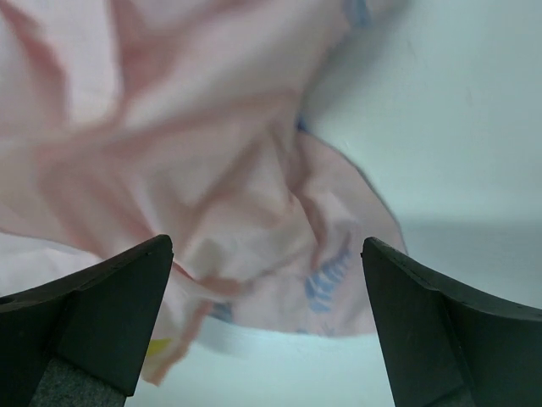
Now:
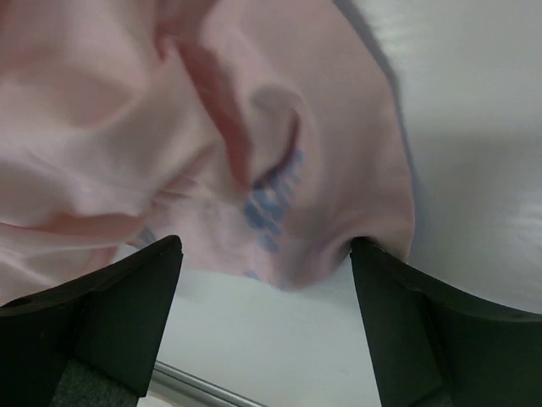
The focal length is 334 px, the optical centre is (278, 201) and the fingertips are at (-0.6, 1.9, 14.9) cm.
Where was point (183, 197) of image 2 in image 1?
[270, 274]
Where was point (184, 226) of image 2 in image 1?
[261, 294]
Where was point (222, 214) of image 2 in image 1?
[291, 286]
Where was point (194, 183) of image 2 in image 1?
[290, 264]
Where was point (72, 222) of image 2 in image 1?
[211, 281]
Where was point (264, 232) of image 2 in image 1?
[315, 300]
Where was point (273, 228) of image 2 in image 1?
[324, 297]
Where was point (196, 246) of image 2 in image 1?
[265, 308]
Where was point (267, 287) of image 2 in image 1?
[311, 341]
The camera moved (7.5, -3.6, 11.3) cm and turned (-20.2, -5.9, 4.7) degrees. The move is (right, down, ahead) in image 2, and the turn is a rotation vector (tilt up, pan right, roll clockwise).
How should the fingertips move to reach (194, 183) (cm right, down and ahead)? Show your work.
Match in image 1: (290, 264)
Lens distortion: small
Corrected for the turn = (290, 264) rotated by (20.2, 5.9, -4.7) degrees = (325, 142)
Disparity in x = 325 − 194 = 131 px
Pixels from centre = 325 − 278 = 47 px
Depth = (focal length × move right − pixels from centre × move ahead) ÷ disparity = (334 × 7.5 − 47 × 11.3) ÷ 131 = (2505 − 531.1) ÷ 131 = 1973.9 ÷ 131 = 15.1 cm
Right of the camera = (x − centre x) × depth ÷ focal length = (194 − 278) × 15.1 ÷ 334 = -3.8 cm
Down from the camera = (y − centre y) × depth ÷ focal length = (183 − 201) × 15.1 ÷ 334 = -0.8 cm
From the fingertips = (right, down, depth) − fingertips = (-3.8, -0.8, 15.1) − (-0.6, 1.9, 14.9) = (-3.2, -2.7, 0.2) cm
Would the fingertips close on that exact spot? no
